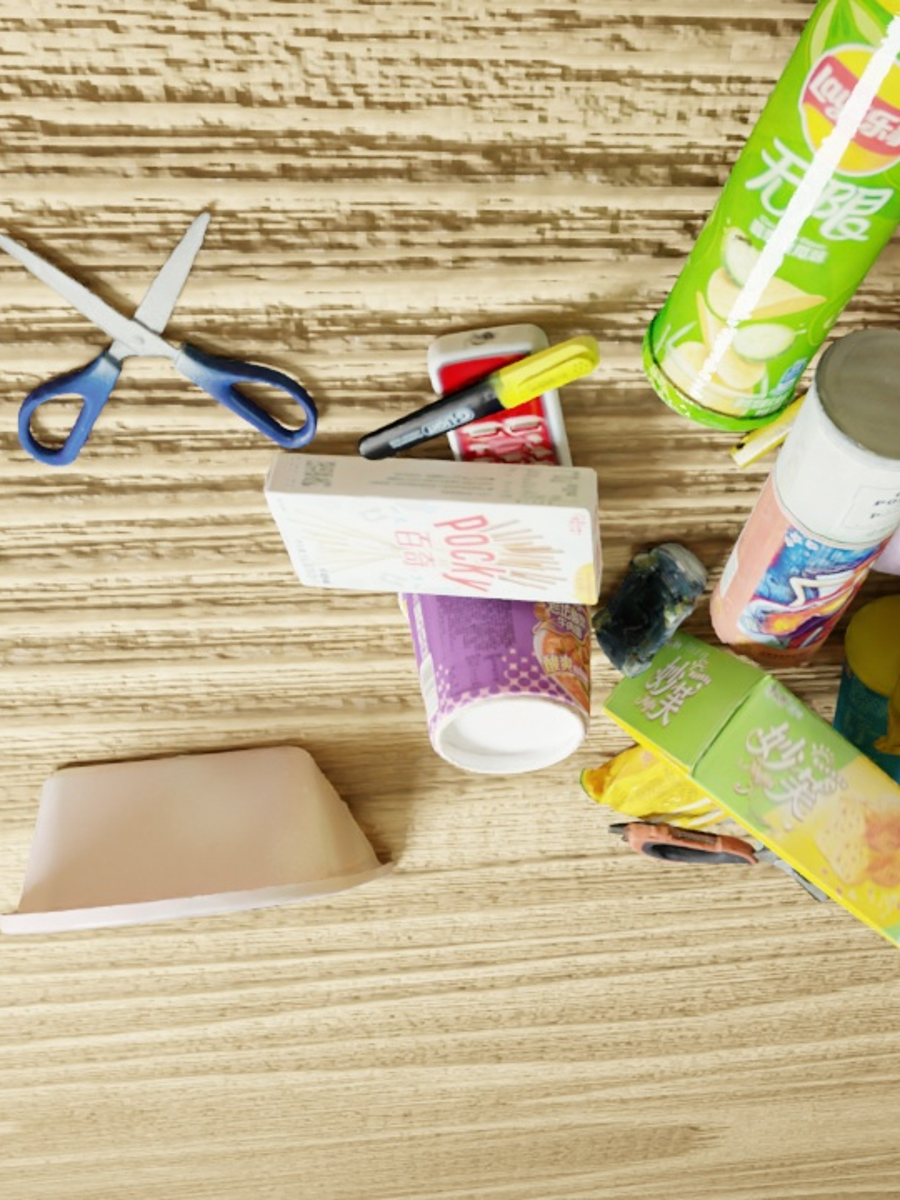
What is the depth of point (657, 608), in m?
0.838
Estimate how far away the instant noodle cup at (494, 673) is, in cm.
82.6
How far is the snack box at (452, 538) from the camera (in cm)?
75.5
